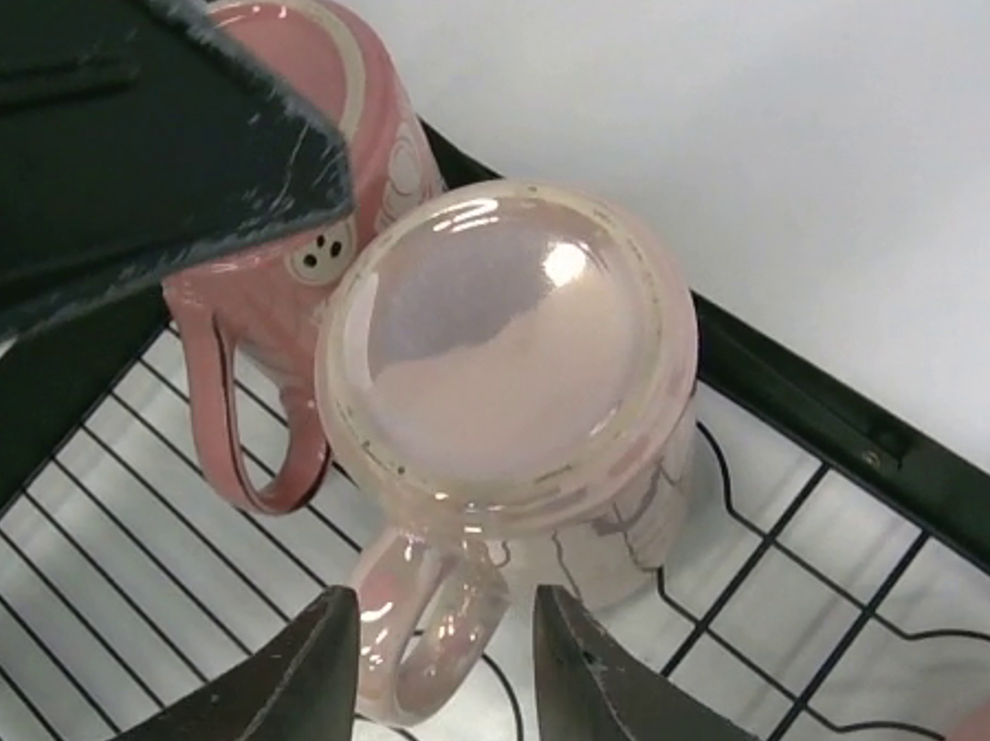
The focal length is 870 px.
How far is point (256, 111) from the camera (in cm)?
11.3
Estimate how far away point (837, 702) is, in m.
0.259
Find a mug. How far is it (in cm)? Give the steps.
Location: (507, 357)
Opposite edges: (344, 466), (691, 421)
Size in pixels = √((691 - 344)² + (466 - 421)²) = 350 px
Real size ≈ 7.4 cm
Distance from the camera = focal length × real size / size in pixels = 870 × 7.4 / 350 = 18.4 cm
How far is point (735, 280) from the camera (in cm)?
32.5
